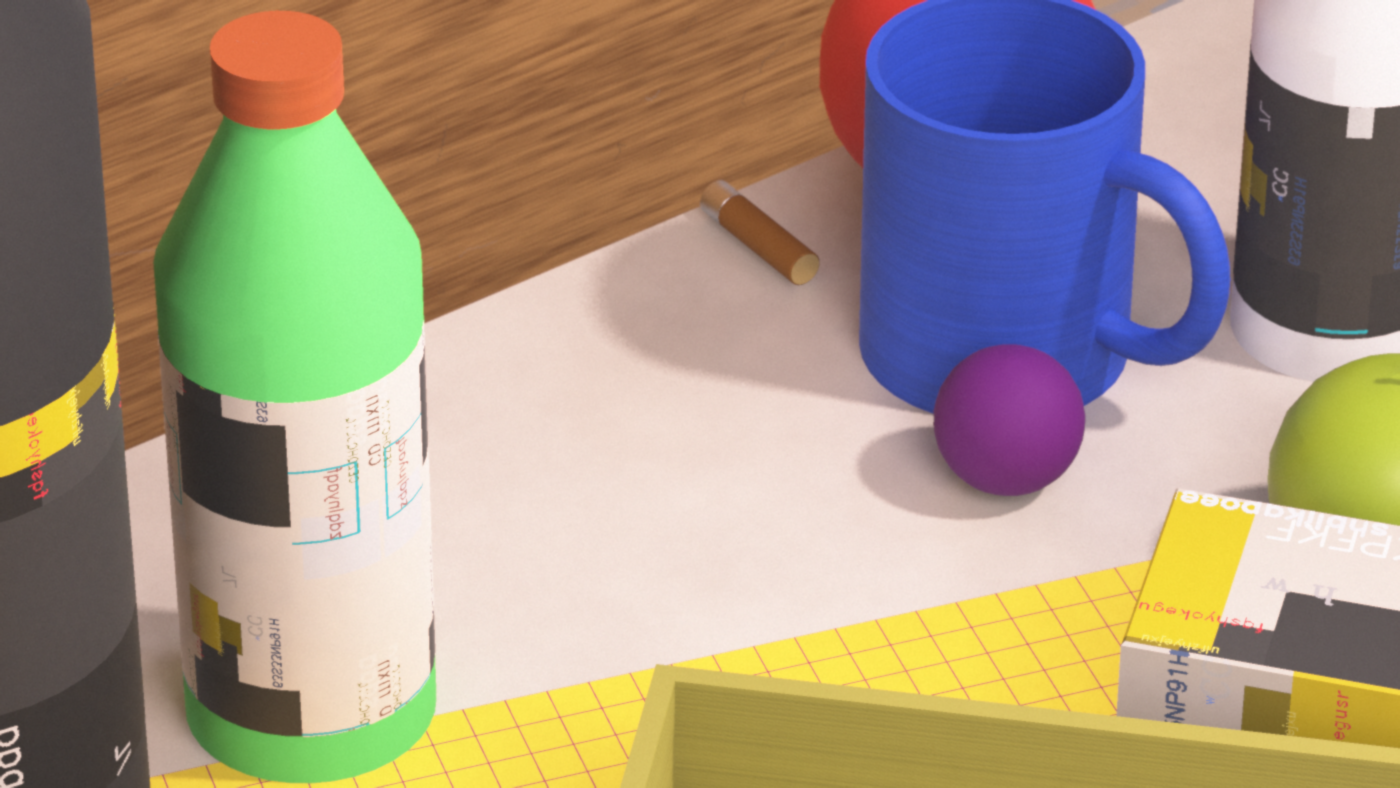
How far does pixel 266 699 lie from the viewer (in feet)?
4.167

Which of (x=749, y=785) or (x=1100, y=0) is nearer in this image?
(x=749, y=785)

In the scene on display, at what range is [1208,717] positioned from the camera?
1215 mm

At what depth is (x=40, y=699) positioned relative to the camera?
1191 mm

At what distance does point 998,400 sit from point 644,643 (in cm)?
11.3

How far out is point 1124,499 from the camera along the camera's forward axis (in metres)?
1.379

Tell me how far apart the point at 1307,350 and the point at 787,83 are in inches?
18.10

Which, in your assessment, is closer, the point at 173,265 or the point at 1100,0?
the point at 173,265

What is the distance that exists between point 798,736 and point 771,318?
24.9cm

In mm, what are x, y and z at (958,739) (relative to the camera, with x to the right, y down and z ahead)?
(60, 80, 1209)

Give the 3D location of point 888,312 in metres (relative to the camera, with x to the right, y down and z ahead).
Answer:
(0.050, -0.022, 1.403)

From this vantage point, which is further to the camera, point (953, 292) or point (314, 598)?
point (953, 292)

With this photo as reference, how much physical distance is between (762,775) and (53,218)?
22.2 cm

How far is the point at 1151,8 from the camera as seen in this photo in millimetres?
2795

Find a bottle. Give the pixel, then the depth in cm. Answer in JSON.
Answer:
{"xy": [296, 426], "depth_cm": 122.0}

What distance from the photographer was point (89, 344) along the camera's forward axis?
3.792 feet

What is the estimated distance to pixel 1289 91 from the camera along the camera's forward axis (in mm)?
1375

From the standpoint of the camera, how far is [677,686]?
3.983 ft

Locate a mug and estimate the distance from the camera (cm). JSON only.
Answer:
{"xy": [1016, 201], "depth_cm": 136.3}
